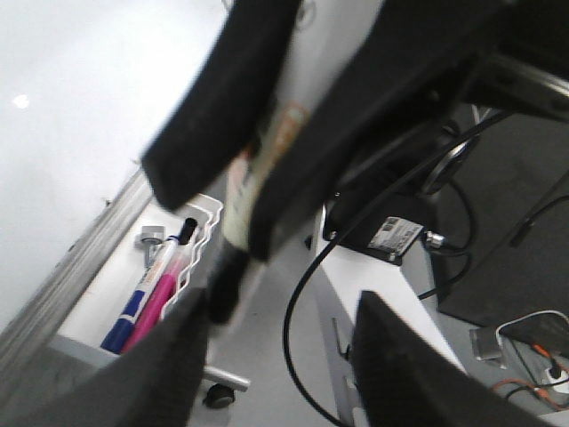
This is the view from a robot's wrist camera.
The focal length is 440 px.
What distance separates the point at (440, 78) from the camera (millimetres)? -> 112
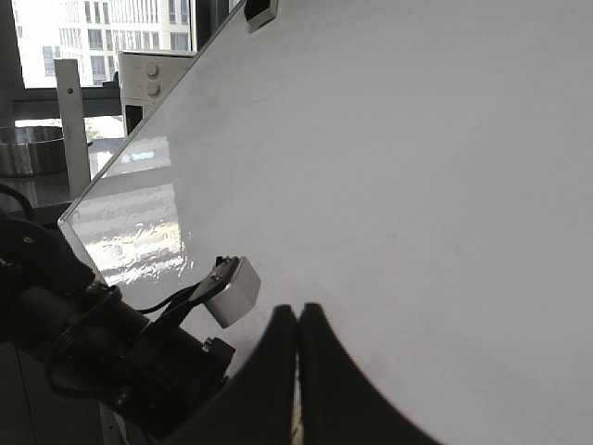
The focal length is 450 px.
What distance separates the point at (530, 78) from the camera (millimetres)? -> 386
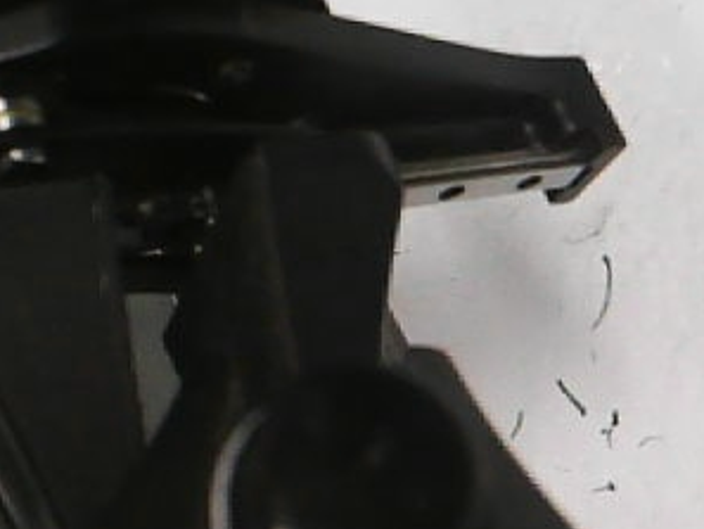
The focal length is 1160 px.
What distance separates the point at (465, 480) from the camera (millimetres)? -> 76
